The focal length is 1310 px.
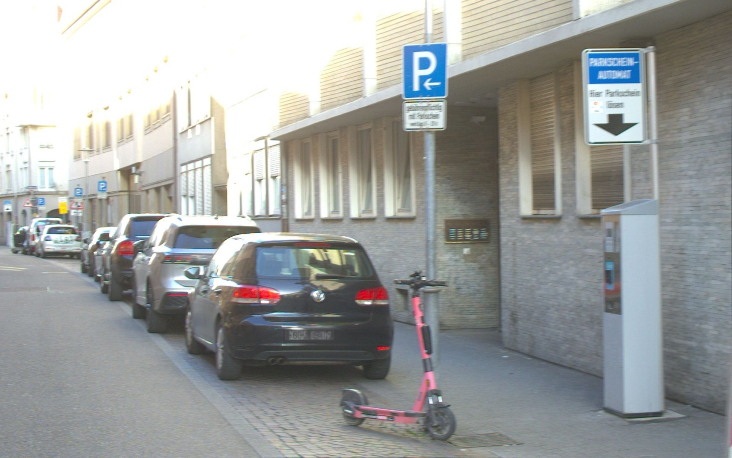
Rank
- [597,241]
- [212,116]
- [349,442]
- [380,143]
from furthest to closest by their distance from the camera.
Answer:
1. [212,116]
2. [380,143]
3. [597,241]
4. [349,442]

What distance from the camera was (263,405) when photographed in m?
11.4

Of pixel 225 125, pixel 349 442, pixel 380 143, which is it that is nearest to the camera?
pixel 349 442

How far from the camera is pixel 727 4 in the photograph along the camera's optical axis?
30.1ft

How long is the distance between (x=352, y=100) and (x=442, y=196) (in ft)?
10.9

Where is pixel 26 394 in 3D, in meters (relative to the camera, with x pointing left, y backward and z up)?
(3.06, -11.84, -1.53)

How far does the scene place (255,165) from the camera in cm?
3045

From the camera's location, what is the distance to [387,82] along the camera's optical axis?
18.1 metres

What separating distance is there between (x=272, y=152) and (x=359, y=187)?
7.14 metres

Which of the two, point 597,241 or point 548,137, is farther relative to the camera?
point 548,137

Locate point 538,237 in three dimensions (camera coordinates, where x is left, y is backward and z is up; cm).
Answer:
(-194, -1446, -15)

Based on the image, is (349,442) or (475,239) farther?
(475,239)

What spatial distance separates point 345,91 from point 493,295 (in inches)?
192

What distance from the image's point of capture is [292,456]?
903 centimetres

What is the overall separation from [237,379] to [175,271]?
15.9 ft

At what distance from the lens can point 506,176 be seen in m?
17.9

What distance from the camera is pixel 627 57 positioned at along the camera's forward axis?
12.2m

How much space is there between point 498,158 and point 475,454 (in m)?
8.95

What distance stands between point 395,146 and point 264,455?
11452mm

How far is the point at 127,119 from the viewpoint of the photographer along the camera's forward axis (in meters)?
61.7

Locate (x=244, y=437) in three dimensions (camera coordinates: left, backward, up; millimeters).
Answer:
(878, -9656, -1563)

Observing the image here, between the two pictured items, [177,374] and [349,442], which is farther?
[177,374]

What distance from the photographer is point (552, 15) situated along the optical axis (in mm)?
12999
